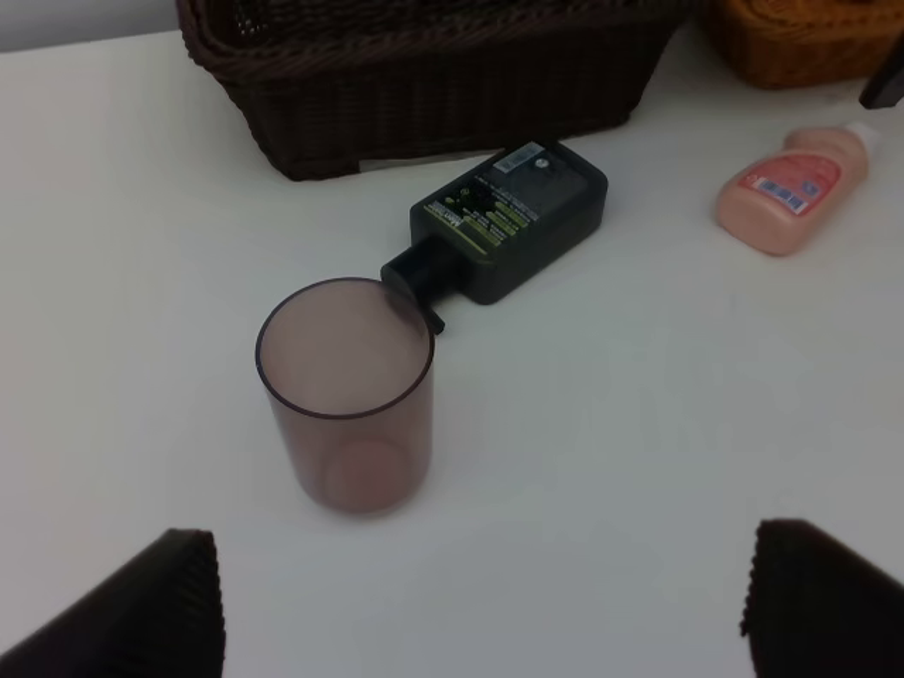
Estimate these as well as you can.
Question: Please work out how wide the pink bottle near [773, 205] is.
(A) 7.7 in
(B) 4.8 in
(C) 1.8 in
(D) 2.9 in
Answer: (C) 1.8 in

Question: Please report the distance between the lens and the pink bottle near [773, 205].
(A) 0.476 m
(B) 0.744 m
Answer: (A) 0.476 m

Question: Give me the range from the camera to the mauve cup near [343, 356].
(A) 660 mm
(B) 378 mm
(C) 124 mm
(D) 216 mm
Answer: (B) 378 mm

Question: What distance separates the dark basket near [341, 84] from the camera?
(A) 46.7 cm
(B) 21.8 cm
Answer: (A) 46.7 cm

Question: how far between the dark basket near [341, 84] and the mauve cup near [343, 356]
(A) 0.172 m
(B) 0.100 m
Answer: (A) 0.172 m

